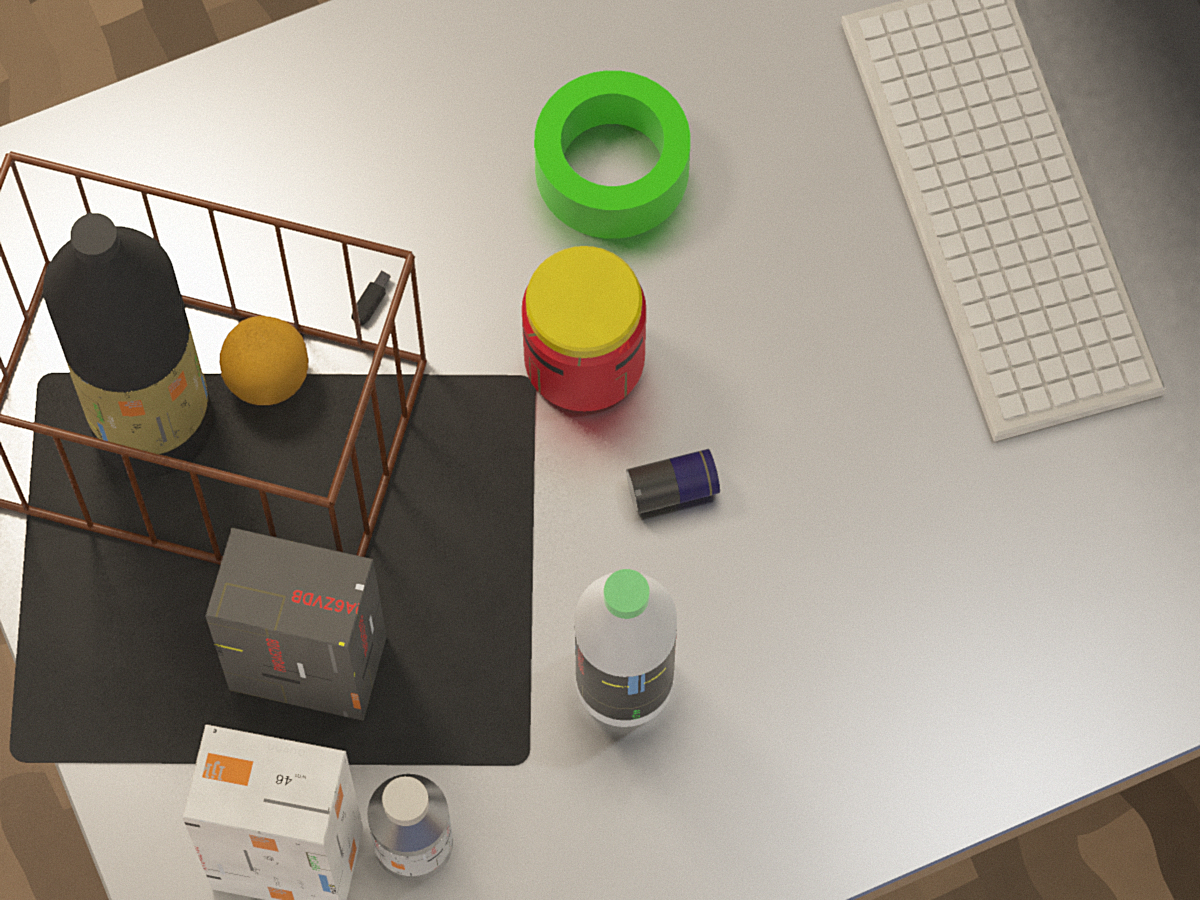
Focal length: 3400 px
[request] Determine the physical width of the roll of tape at (x=621, y=108). (in m)
[reply] 0.1
[request] 0.03 m wide hole, the ball at (x=263, y=360) pass or not
(Y/N)
[reply] N
[request] How long would a straight line from the roll of tape at (x=621, y=108) to the bottle at (x=625, y=648) be? (in m)
[reply] 0.5
